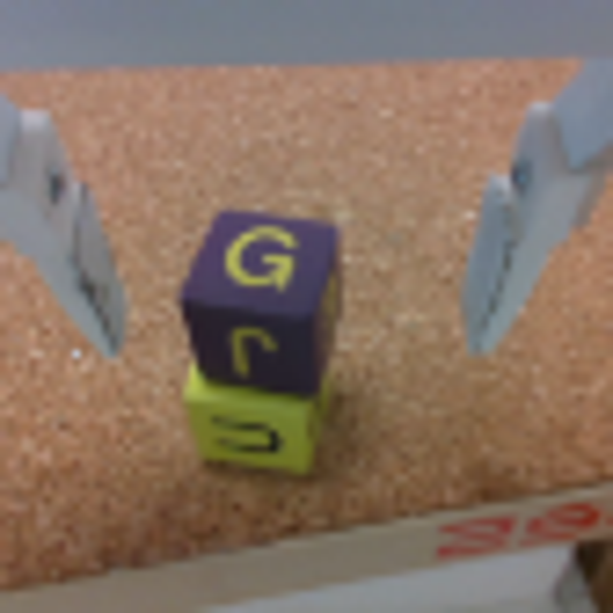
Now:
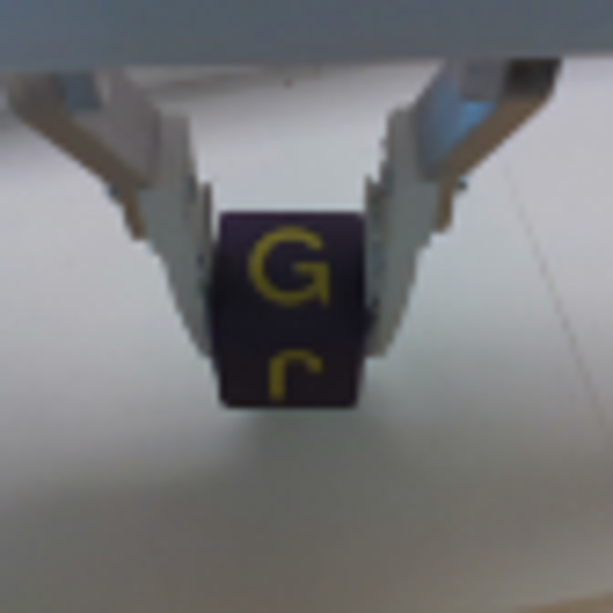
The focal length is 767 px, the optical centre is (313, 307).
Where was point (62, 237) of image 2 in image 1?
out of view
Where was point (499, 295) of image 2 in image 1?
out of view
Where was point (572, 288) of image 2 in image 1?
out of view
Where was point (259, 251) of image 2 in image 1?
moved
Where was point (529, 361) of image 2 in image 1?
out of view
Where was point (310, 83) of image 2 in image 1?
out of view
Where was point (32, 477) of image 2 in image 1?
out of view
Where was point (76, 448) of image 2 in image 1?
out of view
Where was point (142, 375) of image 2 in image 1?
out of view
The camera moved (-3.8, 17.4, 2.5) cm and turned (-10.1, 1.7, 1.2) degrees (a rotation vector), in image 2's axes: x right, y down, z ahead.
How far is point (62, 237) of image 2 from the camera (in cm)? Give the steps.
Same point in image 1: out of view, so can't triangulate
Estimated depth ≈ 25.8 cm
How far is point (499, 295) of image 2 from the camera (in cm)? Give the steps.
Same point in image 1: out of view, so can't triangulate
Estimated depth ≈ 23.9 cm
